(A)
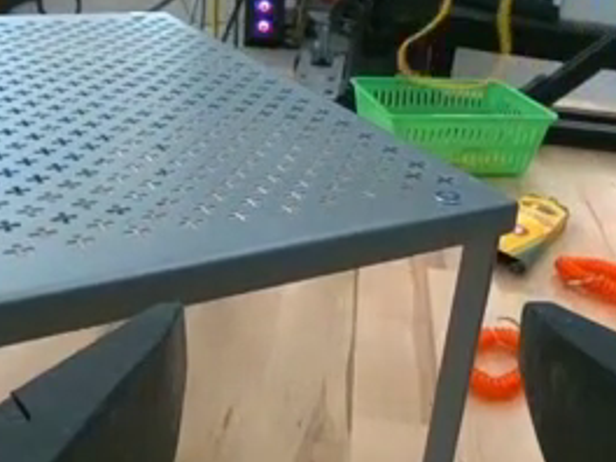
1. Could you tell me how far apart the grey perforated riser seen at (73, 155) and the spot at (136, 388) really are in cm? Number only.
17.7
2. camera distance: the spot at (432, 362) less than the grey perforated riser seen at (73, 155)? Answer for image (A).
No
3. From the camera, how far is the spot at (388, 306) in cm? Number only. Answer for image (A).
43.7
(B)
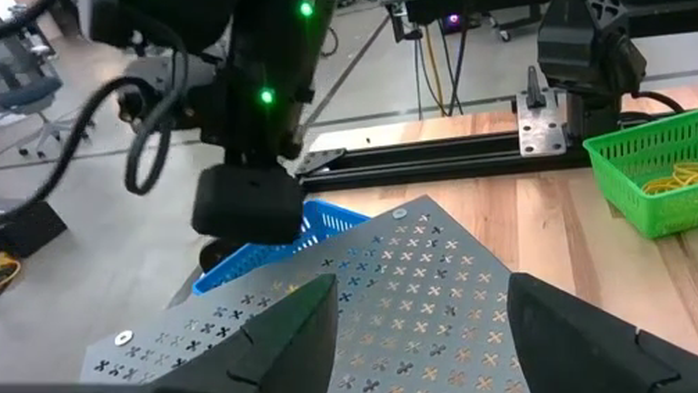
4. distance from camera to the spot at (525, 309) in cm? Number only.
9.3
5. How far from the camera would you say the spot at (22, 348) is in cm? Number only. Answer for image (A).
37.3
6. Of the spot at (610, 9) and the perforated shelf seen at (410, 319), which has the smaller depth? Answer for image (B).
perforated shelf seen at (410, 319)
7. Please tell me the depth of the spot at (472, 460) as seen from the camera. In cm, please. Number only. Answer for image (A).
33.6
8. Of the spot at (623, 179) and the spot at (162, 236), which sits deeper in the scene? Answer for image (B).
spot at (162, 236)
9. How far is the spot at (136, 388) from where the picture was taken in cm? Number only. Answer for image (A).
8.1
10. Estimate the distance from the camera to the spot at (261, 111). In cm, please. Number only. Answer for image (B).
27.1
